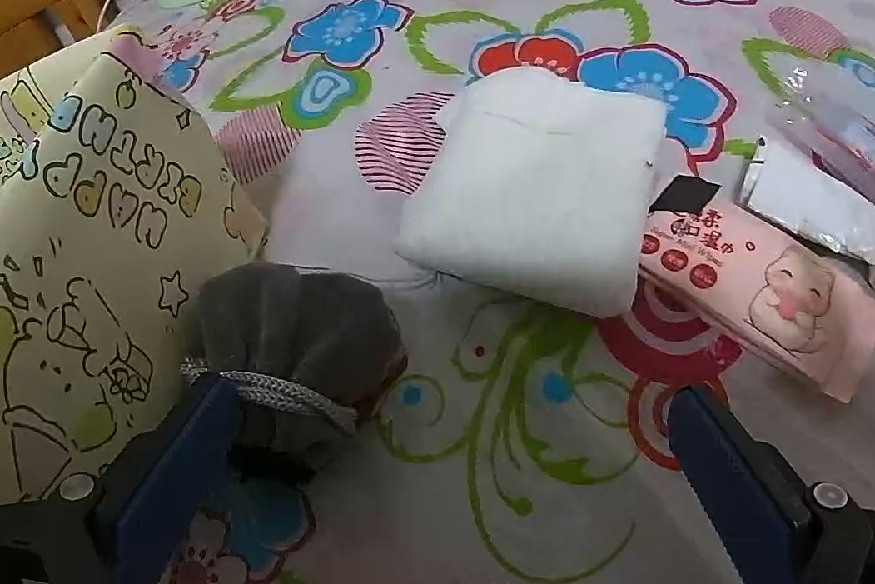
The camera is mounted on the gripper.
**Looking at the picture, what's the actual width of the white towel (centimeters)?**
6.6

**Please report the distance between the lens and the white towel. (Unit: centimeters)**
14.6

